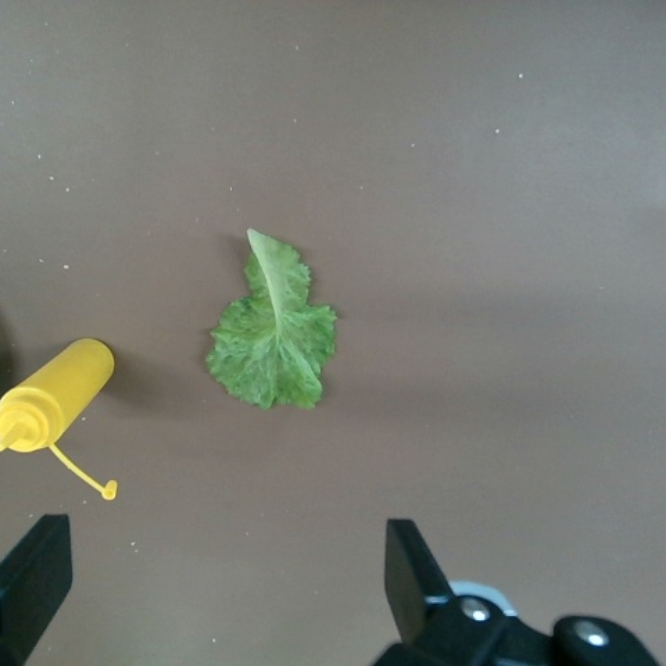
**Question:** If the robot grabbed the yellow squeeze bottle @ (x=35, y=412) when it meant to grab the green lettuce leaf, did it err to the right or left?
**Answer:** Left

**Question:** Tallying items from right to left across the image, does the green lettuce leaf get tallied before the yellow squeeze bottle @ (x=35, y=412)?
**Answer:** Yes

